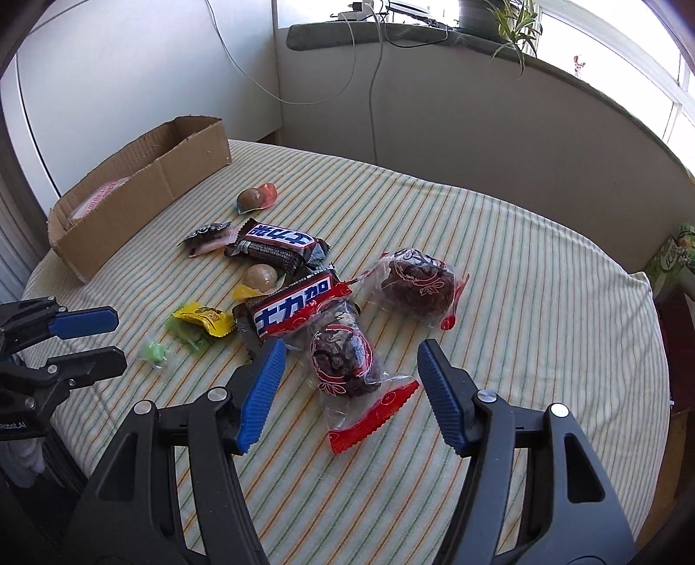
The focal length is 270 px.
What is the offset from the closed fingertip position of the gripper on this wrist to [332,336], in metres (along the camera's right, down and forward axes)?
(-0.009, -0.005, 0.004)

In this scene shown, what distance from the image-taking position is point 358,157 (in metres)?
0.660

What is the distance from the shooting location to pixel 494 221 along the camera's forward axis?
232mm

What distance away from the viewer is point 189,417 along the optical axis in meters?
0.061

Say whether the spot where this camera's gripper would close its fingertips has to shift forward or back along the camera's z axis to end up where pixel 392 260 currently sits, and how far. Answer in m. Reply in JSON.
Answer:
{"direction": "forward", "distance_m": 0.032}

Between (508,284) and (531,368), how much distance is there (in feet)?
0.236

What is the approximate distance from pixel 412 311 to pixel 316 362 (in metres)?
0.068

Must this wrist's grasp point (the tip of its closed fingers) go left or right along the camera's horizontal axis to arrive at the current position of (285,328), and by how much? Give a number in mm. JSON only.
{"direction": "left", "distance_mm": 38}

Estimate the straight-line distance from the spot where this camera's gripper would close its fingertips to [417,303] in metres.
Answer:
0.052

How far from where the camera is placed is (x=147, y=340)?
155mm

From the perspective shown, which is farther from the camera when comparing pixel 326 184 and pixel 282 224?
pixel 326 184

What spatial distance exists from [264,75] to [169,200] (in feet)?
1.724

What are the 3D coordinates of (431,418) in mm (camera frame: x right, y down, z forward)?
(46, 80, 130)

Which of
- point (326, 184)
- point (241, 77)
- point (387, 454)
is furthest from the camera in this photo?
point (241, 77)

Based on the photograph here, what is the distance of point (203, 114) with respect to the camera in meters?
0.452

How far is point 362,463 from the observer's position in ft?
0.378

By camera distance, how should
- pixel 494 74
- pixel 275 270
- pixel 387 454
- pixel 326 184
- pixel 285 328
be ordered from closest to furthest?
1. pixel 387 454
2. pixel 285 328
3. pixel 275 270
4. pixel 326 184
5. pixel 494 74

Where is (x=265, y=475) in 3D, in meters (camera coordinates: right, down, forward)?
(-0.045, 0.108, 0.109)

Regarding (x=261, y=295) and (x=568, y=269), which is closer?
(x=261, y=295)

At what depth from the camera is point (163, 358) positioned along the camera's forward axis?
0.485ft

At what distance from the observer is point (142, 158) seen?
0.304m

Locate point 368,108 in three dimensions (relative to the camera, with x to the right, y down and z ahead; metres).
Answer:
(0.047, -0.393, 0.548)

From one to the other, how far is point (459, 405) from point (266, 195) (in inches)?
9.27

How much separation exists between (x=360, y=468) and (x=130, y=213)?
307mm

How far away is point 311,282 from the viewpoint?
0.164 metres

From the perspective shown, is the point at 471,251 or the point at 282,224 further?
the point at 282,224

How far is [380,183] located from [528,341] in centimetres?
20.6
